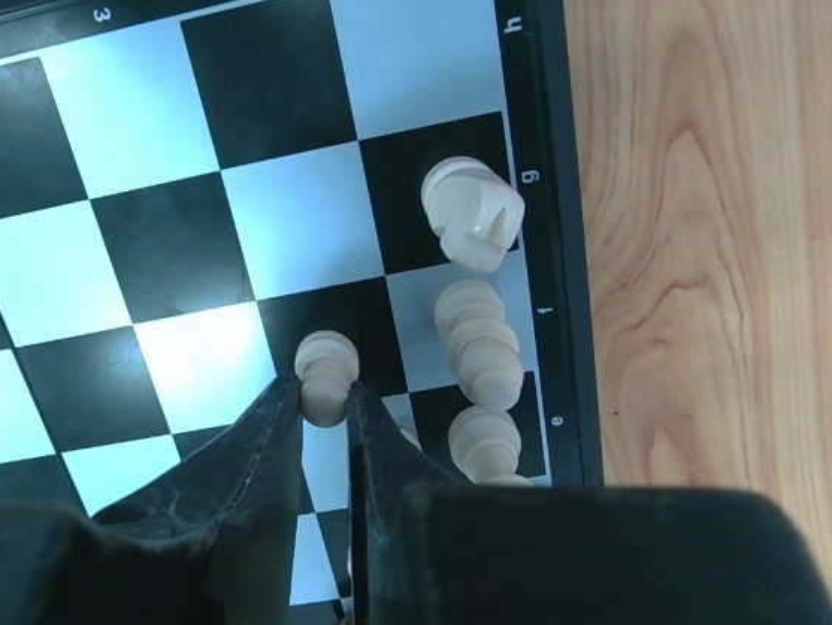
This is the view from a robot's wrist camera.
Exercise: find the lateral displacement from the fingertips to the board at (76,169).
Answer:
It's 5.6 cm left.
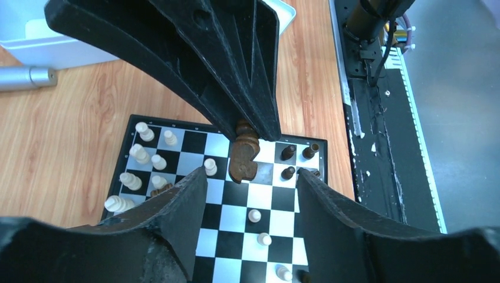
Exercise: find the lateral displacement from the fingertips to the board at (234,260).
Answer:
It's 2.2 cm left.
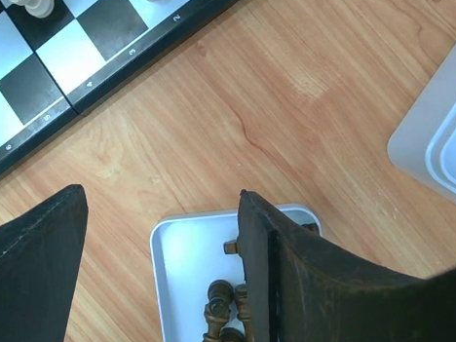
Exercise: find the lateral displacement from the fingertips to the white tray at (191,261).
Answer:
It's 1.5 cm right.
